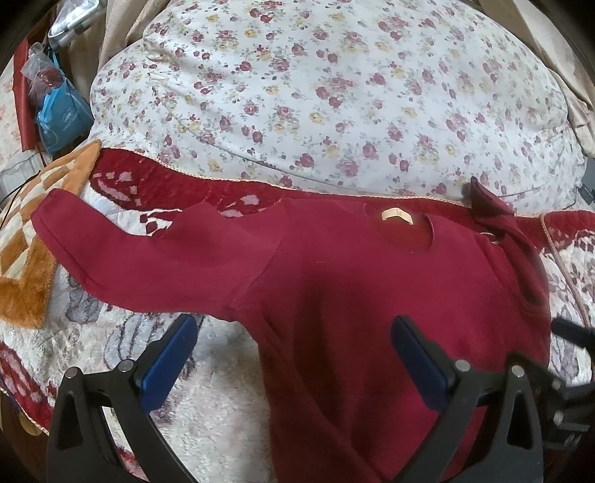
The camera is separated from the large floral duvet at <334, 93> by thirty-three centimetres.
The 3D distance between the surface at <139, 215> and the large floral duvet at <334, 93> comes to forty centimetres.
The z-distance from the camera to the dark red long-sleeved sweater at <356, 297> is twenty centimetres.
